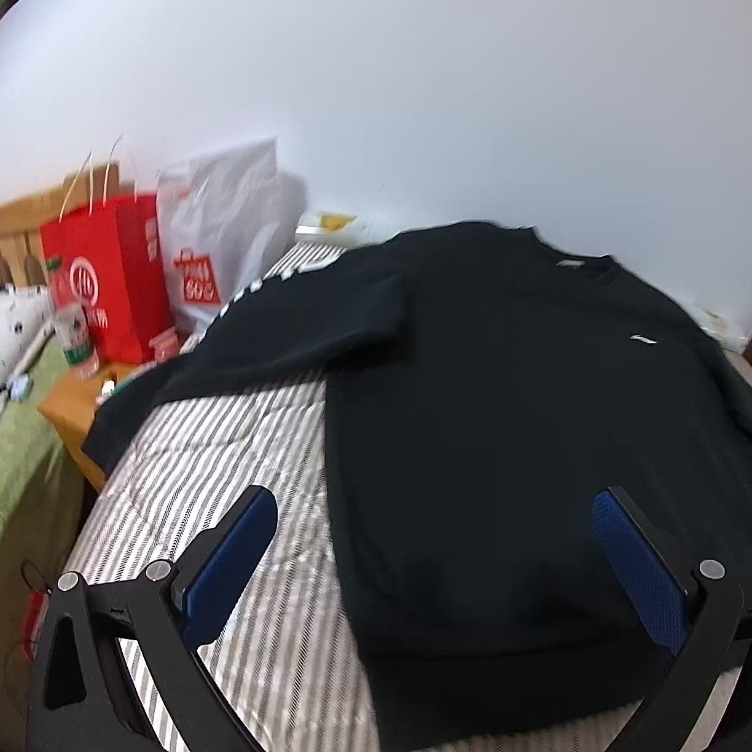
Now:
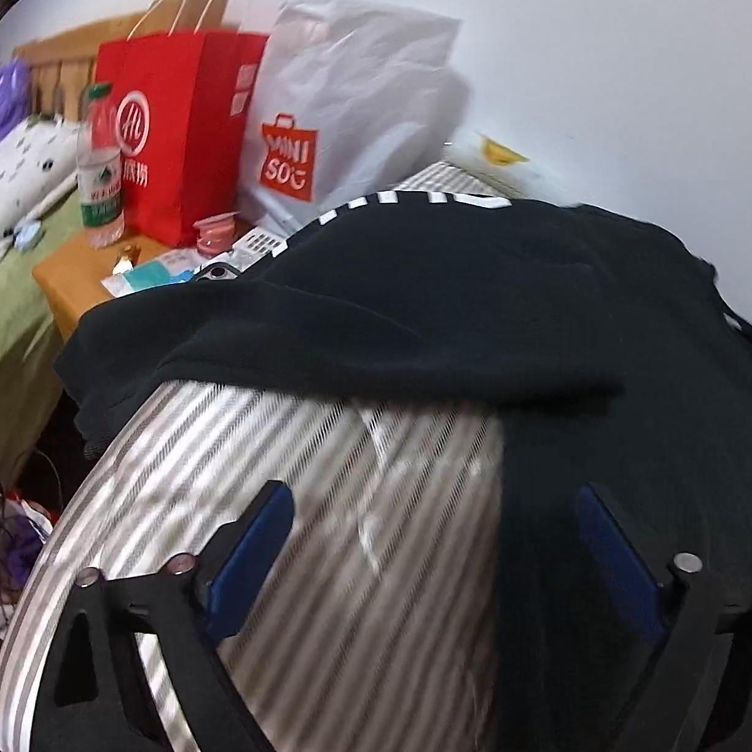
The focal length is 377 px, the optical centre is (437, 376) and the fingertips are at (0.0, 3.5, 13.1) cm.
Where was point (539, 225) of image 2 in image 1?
[361, 264]
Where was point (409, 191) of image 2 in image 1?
[270, 277]
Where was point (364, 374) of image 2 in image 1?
[264, 370]
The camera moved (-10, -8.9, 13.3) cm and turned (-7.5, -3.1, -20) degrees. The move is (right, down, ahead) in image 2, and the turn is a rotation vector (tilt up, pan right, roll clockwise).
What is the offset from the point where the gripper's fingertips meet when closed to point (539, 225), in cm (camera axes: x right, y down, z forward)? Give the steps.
Same point in image 1: (361, 264)
Lens distortion: too large to triangulate
Depth by eye ≈ 30.2 cm
Right of the camera ≈ 8.8 cm
Down from the camera ≈ -13.2 cm
From the fingertips = (right, down, depth) − fingertips = (8.8, -13.2, 30.2) − (0.0, 3.5, 13.1) = (8.8, -16.7, 17.1) cm
Would closing now pinch that exact spot? no
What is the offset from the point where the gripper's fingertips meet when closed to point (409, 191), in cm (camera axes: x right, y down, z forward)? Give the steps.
Same point in image 1: (270, 277)
Lens distortion: too large to triangulate
Depth by eye ≈ 28.0 cm
Right of the camera ≈ -2.3 cm
Down from the camera ≈ -15.0 cm
From the fingertips = (right, down, depth) − fingertips = (-2.3, -15.0, 28.0) − (0.0, 3.5, 13.1) = (-2.3, -18.5, 14.9) cm
Would closing now pinch that exact spot? no
